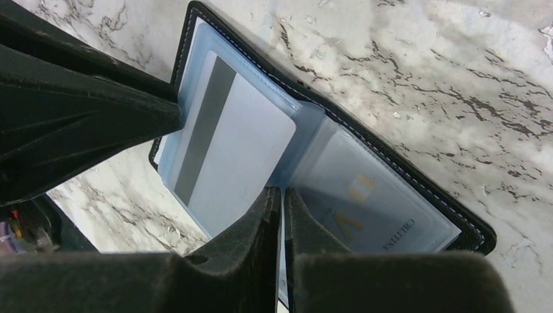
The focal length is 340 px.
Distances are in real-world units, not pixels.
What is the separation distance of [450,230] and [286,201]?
0.059 metres

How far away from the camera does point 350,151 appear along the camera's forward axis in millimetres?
128

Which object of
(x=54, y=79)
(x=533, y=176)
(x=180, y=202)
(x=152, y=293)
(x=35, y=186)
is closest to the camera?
(x=152, y=293)

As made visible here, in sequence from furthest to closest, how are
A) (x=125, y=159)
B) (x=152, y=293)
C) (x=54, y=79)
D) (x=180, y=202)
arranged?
1. (x=125, y=159)
2. (x=180, y=202)
3. (x=54, y=79)
4. (x=152, y=293)

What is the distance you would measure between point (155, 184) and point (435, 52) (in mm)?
182

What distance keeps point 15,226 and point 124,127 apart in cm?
35.3

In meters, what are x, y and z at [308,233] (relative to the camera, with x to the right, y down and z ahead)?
(0.009, 0.021, 0.092)

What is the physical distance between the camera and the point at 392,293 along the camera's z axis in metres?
0.031

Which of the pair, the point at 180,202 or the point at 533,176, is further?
the point at 180,202

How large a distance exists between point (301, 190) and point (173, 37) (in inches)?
4.06

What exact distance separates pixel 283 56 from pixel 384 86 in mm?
44

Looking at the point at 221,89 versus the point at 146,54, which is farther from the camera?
the point at 146,54

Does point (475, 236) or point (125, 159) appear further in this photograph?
point (125, 159)

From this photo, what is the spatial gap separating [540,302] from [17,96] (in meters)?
0.190

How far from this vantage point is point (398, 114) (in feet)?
0.386

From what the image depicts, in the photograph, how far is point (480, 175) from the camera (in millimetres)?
107

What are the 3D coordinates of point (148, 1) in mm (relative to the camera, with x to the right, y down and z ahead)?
(-67, -81, 178)

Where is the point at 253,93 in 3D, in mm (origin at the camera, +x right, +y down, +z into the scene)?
(-9, -27, 142)

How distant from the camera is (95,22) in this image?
21.3cm

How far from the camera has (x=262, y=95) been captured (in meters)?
0.140

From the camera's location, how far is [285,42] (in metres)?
0.137

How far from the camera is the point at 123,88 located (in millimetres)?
144

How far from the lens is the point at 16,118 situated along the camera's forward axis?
0.126 metres
